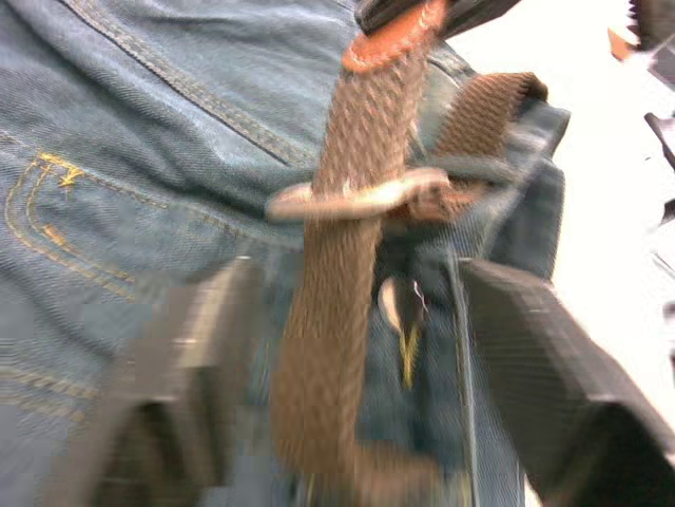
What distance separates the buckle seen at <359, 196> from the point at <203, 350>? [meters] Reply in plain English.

Somewhere around 0.043 m.

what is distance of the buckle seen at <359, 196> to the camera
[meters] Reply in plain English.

Somewhere near 0.086 m.

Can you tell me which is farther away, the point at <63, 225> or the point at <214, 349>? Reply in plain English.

The point at <63, 225>, I'd say.

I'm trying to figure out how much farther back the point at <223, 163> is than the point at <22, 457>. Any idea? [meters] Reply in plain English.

0.053 m.

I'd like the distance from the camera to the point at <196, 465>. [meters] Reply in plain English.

It's about 0.062 m away.

